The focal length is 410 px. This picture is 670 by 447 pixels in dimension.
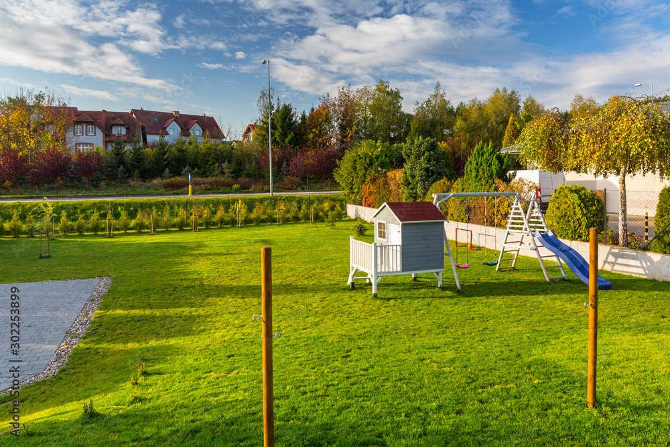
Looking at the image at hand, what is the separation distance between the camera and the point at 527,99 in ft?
169

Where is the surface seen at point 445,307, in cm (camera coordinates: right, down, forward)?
(217, 166, 816)

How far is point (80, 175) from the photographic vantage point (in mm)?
34875

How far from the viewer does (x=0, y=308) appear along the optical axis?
853 centimetres

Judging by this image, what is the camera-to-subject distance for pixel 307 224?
24.1 metres

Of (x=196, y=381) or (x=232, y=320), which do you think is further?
(x=232, y=320)

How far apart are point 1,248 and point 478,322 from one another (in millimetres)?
18127

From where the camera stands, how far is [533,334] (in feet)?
21.1

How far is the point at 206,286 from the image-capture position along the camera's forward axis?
1020cm

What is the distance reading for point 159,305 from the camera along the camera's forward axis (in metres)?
8.73

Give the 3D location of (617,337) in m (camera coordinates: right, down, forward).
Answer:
(4.24, 1.71, 6.22)

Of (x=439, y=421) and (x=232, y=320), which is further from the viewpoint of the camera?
(x=232, y=320)

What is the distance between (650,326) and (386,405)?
5172 mm

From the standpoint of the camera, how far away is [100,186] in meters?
35.8

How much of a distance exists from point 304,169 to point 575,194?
30953 millimetres

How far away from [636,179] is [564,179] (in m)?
3.20

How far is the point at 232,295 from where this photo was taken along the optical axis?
9336 millimetres

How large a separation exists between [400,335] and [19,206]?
23183 mm

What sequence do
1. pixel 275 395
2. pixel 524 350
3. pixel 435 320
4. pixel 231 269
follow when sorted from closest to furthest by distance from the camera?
pixel 275 395 < pixel 524 350 < pixel 435 320 < pixel 231 269

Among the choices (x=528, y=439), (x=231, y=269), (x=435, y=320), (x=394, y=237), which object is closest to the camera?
(x=528, y=439)

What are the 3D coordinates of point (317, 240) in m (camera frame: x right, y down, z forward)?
(-0.76, 0.71, 17.64)

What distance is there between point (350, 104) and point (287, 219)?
95.3ft

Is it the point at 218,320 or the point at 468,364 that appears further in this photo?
the point at 218,320
